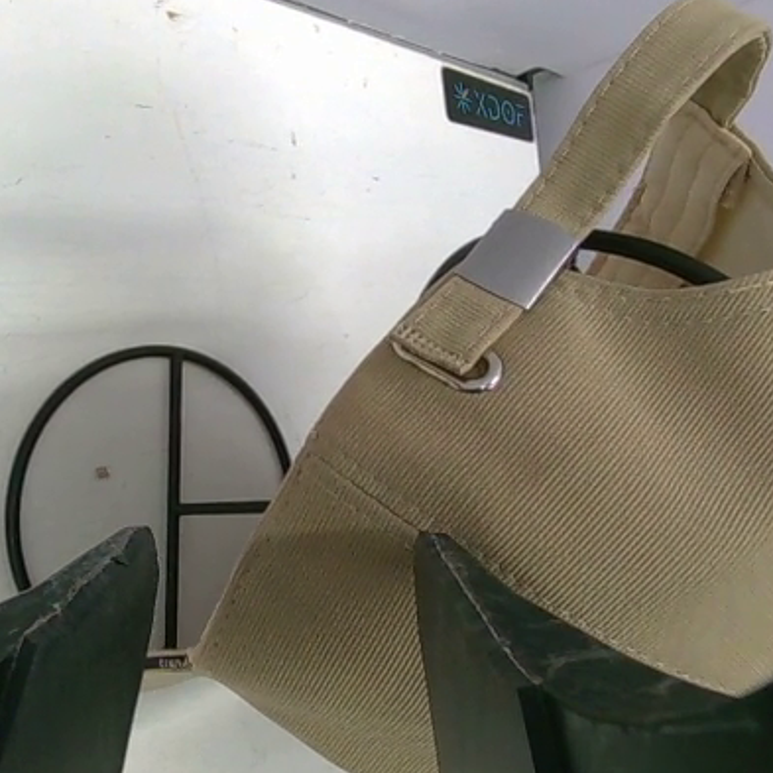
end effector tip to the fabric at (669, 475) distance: 7.4cm
